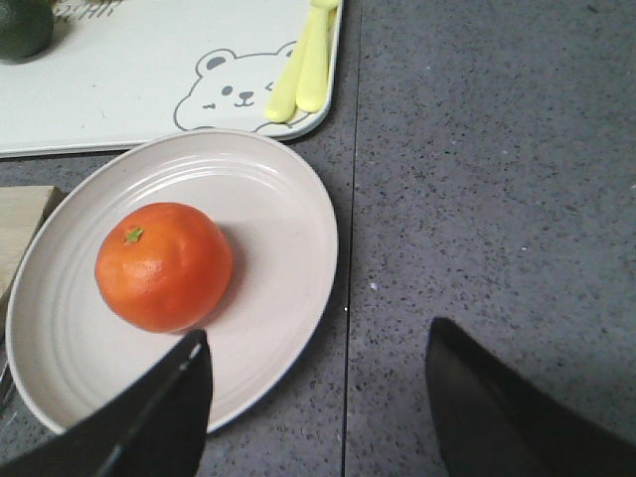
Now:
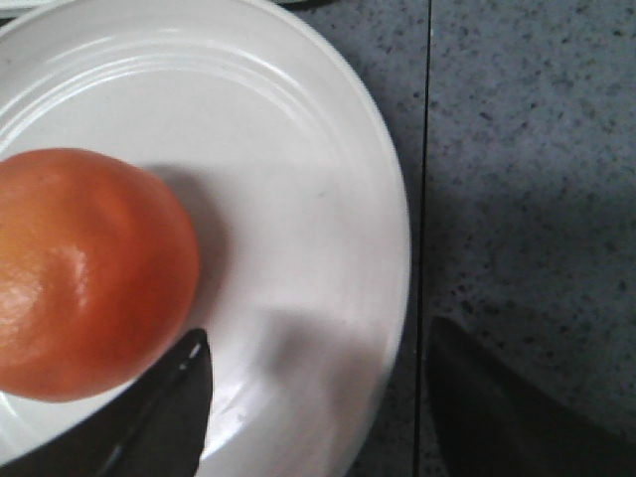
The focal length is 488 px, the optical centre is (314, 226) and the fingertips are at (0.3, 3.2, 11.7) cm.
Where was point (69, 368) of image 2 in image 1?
[172, 297]
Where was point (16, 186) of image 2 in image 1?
[152, 214]
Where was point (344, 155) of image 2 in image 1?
[308, 211]
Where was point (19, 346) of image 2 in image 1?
[153, 280]
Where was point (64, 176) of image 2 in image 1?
[174, 211]
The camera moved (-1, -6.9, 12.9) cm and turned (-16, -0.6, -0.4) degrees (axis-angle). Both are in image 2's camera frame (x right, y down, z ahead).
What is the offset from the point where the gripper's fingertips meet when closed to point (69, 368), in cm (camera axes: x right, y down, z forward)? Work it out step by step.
Same point in image 1: (172, 297)
Lens distortion: small
With the camera's turn undone = (172, 297) rotated by (16, 0.6, 0.4) degrees = (178, 159)
Disparity in y = 159 − 368 = -209 px
Pixels from centre = 159 − 226 = -67 px
Depth = (focal length × move down − pixels from centre × move ahead) ÷ disparity = (488 × (-6.9) − (-67) × 12.9) ÷ (-209) = (-3367.2 − (-864.3)) ÷ (-209) = -2502.9 ÷ (-209) = 12.0 cm
Right of the camera = (x − centre x) × depth ÷ focal length = (69 − 314) × 12.0 ÷ 488 = -6.0 cm
Down from the camera = (y − centre y) × depth ÷ focal length = (368 − 226) × 12.0 ÷ 488 = 3.5 cm
Offset = (right, down, depth) − fingertips = (-6.0, 3.5, 12.0) − (0.3, 3.2, 11.7) = (-6.3, 0.3, 0.3) cm
Between the fingers? no
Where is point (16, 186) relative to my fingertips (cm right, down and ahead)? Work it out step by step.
Same point in image 1: (152, 214)
Lens distortion: small
With the camera's turn undone = (152, 214) rotated by (16, 0.6, 0.4) degrees = (151, 72)
Disparity in x = 151 − 16 = 135 px
Pixels from centre = 151 − 314 = -163 px
Depth = (focal length × move right − pixels from centre × move ahead) ÷ disparity = (488 × (-1) − (-163) × 12.9) ÷ 135 = (-488 − (-2102.7)) ÷ 135 = 1614.7 ÷ 135 = 12.0 cm
Right of the camera = (x − centre x) × depth ÷ focal length = (16 − 314) × 12.0 ÷ 488 = -7.3 cm
Down from the camera = (y − centre y) × depth ÷ focal length = (186 − 226) × 12.0 ÷ 488 = -1.0 cm
Offset = (right, down, depth) − fingertips = (-7.3, -1.0, 12.0) − (0.3, 3.2, 11.7) = (-7.6, -4.2, 0.3) cm
Between the fingers? no
